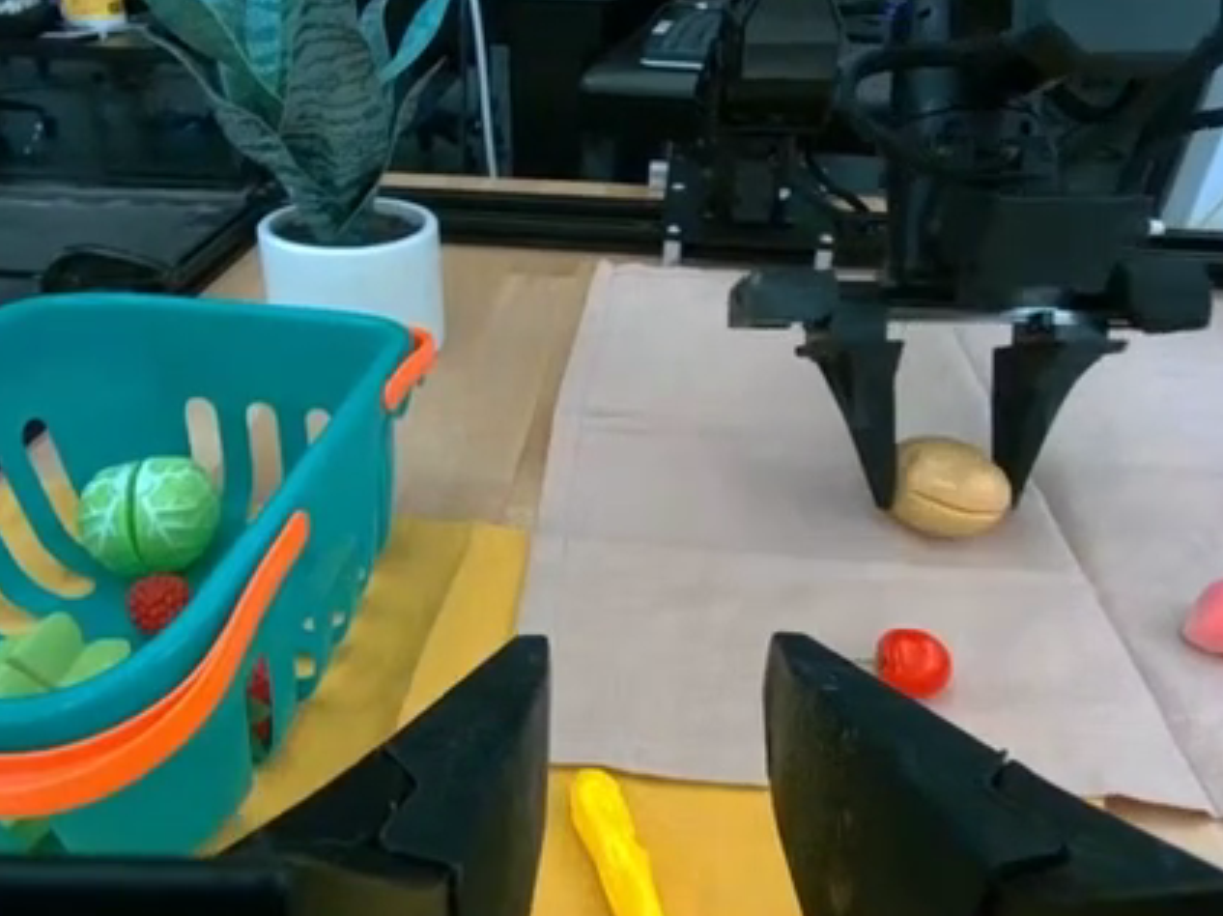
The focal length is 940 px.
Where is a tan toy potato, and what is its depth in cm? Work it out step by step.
Position in the image: (954, 488)
Endpoints: (900, 481), (1009, 496)
Span in the image = √((1009 − 900)² + (496 − 481)²) = 110 px
Real span ≈ 4.2 cm
Depth = focal length × real span / span in the image = 940 × 4.2 / 110 = 35.9 cm
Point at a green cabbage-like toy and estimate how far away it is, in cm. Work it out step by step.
Position in the image: (149, 500)
Endpoints: (79, 517), (218, 517)
Span in the image = 218 − 79 = 139 px
Real span ≈ 5.0 cm
Depth = focal length × real span / span in the image = 940 × 5.0 / 139 = 33.8 cm
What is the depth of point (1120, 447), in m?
0.467
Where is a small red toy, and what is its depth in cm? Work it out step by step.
Position in the image: (911, 650)
Endpoints: (876, 663), (949, 663)
Span in the image = 949 − 876 = 73 px
Real span ≈ 2.4 cm
Depth = focal length × real span / span in the image = 940 × 2.4 / 73 = 30.9 cm
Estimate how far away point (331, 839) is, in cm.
6.0
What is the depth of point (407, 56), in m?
0.443
